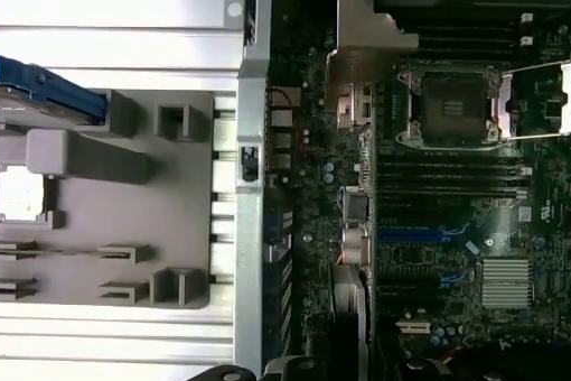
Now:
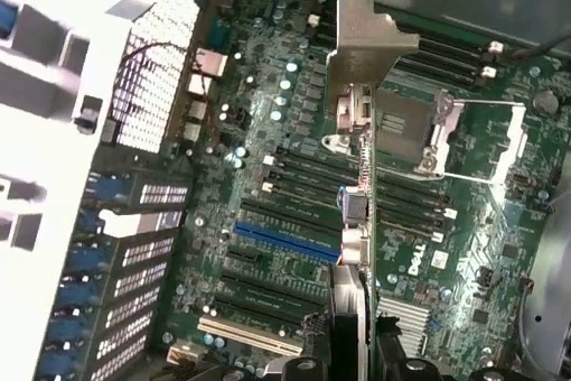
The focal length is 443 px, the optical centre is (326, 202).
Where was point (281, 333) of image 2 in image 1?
[407, 315]
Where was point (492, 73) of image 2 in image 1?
[529, 41]
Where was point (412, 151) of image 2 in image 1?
[476, 127]
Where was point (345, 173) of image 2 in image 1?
[422, 161]
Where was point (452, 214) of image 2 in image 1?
[529, 171]
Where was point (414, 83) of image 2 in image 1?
[462, 67]
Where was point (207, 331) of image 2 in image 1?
hidden
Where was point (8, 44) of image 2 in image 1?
[106, 128]
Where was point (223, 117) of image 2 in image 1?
[306, 141]
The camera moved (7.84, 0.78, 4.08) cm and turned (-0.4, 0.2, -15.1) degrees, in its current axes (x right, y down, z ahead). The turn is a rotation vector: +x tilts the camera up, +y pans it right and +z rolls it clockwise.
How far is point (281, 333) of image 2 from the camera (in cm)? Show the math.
Match in image 1: (407, 315)
Lens distortion: small
With the camera's turn undone = (407, 315) rotated by (0.4, -0.2, 15.1) degrees = (374, 329)
Disparity in x = 374 - 281 = 93 px
Pixels from centre = 374 - 326 = 48 px
Depth = (focal length * move right - pixels from centre * move ahead) / disparity = (443 * 7.84 - 48 * 4.08) / 93 = (3473.12 - 195.84) / 93 = 3277.28 / 93 = 35.2 cm
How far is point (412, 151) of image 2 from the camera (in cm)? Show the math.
Match in image 1: (476, 127)
Lens distortion: small
With the camera's turn undone = (476, 127) rotated by (0.4, -0.2, 15.1) degrees = (489, 165)
Disparity in x = 489 - 412 = 77 px
Pixels from centre = 489 - 326 = 163 px
Depth = (focal length * move right - pixels from centre * move ahead) / disparity = (443 * 7.84 - 163 * 4.08) / 77 = (3473.12 - 665.04) / 77 = 2808.08 / 77 = 36.5 cm
